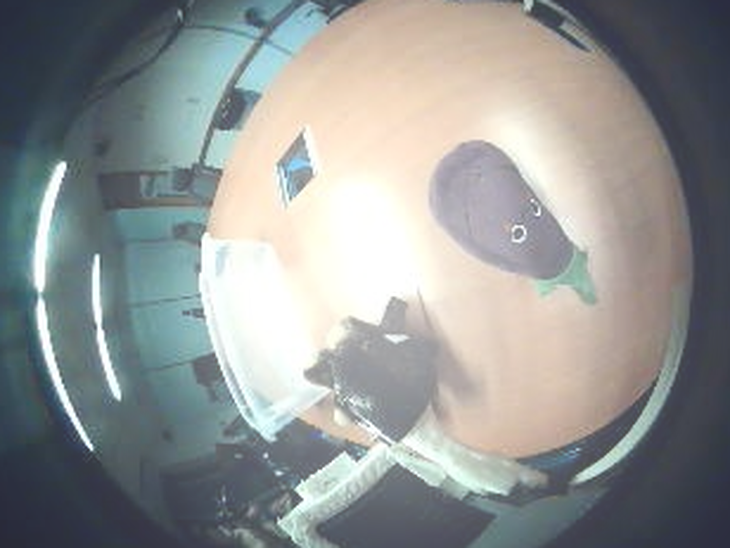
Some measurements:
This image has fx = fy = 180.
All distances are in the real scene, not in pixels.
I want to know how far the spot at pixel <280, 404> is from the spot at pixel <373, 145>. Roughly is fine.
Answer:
47 centimetres
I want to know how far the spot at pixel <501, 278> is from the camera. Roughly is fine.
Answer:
16 centimetres
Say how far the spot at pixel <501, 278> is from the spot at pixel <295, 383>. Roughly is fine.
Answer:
37 centimetres
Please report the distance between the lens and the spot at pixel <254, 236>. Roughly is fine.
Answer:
52 centimetres
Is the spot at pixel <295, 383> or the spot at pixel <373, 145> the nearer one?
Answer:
the spot at pixel <373, 145>
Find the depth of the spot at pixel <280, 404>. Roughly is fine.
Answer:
26 centimetres
